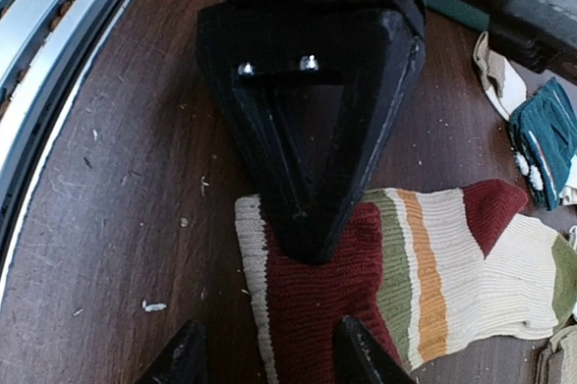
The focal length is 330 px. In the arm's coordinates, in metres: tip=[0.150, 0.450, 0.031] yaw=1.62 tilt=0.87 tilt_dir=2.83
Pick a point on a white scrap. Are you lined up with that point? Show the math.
White scrap: pixel (149, 306)
Spot straight below the gripper: (251, 329)
Offset right in the image ≈ -0.037 m
Offset up in the image ≈ 0.007 m
Image right, in the arm's axes = (cos(yaw), sin(yaw)) = (cos(1.62), sin(1.62)) = (-0.049, 0.999)
Image up, in the arm's axes = (-sin(yaw), cos(yaw)) = (-0.999, -0.049)
Move = offset right × image right + offset up × image up = -0.037 × (-0.049, 0.999) + 0.007 × (-0.999, -0.049) = (-0.005, -0.037) m
New position = tip + move = (0.150, 0.450) + (-0.005, -0.037) = (0.145, 0.413) m
Distance to move = √((-0.005)² + (-0.037)²) = 0.037 m
Lined up (within 0.02 m)? 0.037 ≥ 0.02, so no
